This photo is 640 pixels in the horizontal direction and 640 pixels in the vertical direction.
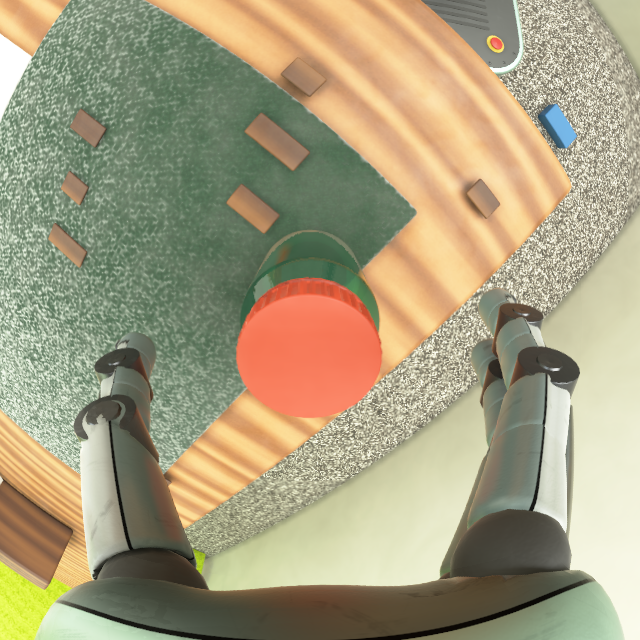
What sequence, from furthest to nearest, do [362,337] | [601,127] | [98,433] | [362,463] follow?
1. [362,463]
2. [601,127]
3. [362,337]
4. [98,433]

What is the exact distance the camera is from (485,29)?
0.503m

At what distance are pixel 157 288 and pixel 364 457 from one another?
1.321 meters

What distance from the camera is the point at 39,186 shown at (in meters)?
0.222

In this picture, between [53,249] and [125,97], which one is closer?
[125,97]

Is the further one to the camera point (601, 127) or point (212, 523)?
point (212, 523)

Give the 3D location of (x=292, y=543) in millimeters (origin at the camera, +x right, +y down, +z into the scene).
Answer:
(-137, 1113, 1399)

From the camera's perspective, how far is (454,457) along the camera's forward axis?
107.4cm

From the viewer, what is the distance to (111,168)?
0.224 meters

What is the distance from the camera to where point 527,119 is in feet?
0.716

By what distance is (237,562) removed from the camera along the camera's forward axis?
5.236ft

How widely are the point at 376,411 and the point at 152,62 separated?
1267mm

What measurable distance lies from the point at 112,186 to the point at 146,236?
0.184 ft

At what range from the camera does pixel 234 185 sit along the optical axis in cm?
23.8

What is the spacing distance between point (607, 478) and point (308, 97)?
1.029 m

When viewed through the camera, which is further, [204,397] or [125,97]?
[204,397]

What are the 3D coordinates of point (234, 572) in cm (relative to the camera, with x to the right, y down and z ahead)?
(-50.9, 150.3, 154.1)

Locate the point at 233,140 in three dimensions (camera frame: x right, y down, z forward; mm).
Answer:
(-66, -137, 223)

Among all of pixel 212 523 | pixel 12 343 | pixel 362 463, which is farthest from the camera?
pixel 212 523

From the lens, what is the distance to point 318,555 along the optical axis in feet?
4.000

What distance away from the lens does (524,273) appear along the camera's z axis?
3.379 feet

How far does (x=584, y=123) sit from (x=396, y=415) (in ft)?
4.470

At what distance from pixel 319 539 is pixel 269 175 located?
153.3cm
